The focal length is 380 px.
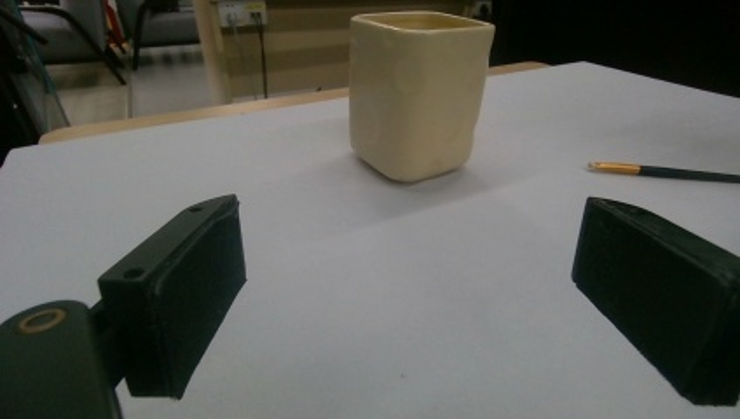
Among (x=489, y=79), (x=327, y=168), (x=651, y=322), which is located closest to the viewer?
(x=651, y=322)

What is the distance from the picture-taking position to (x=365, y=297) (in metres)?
0.204

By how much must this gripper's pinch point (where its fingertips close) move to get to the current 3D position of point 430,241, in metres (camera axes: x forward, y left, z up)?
(0.132, -0.029, -0.019)

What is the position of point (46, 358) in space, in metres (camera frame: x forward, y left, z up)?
(0.050, 0.043, -0.020)

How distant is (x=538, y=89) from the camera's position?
52.0cm

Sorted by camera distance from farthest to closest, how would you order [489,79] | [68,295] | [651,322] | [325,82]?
[325,82]
[489,79]
[68,295]
[651,322]

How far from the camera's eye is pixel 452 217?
268 millimetres

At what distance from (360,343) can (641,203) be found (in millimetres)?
247

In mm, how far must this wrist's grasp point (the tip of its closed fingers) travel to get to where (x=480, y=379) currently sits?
99

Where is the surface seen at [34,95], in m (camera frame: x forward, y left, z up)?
(1.320, 1.179, 0.402)

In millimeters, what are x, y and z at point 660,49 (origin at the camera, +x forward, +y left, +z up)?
(1079, -835, 460)

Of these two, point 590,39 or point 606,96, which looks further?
point 590,39

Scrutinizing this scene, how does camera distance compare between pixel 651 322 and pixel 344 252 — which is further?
pixel 344 252

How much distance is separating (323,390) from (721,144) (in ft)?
1.503

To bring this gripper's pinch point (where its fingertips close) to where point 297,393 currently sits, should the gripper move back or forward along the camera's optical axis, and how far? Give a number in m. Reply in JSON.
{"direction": "forward", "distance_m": 0.047}

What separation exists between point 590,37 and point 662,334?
1464mm

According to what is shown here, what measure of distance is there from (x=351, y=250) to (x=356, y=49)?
14.6cm

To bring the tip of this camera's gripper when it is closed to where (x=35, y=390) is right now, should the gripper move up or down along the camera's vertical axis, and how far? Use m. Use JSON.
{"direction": "down", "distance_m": 0.020}

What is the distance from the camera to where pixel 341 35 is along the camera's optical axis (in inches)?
64.80

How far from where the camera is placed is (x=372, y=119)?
281mm

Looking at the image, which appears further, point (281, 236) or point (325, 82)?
point (325, 82)

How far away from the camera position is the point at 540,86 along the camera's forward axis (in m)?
0.535

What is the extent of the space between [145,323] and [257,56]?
1.655 meters

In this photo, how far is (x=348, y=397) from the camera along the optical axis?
0.518 ft

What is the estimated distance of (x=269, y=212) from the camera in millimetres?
269

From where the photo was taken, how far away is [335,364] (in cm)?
17.1

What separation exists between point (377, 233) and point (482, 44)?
0.147m
